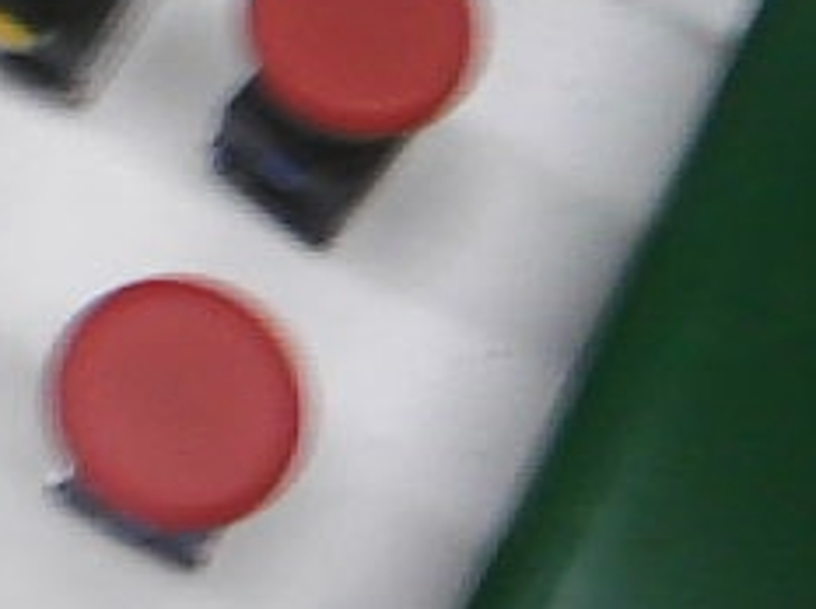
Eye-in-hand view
> Is the width of the red button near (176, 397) over 1.6 centimetres? True or false?
true
> Which way sideways should the red button move so that it sits halfway across the photo horizontally?
right
